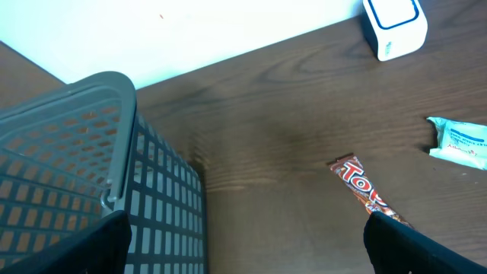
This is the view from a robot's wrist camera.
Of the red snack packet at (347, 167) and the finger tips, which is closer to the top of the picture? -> The red snack packet at (347, 167).
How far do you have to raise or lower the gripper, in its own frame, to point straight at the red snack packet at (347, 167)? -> Down by 6.2 inches.
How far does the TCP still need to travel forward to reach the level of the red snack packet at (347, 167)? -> 11.1 inches.
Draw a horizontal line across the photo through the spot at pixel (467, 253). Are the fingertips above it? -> Yes.
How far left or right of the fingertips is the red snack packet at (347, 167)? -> Right by 6.8 inches.
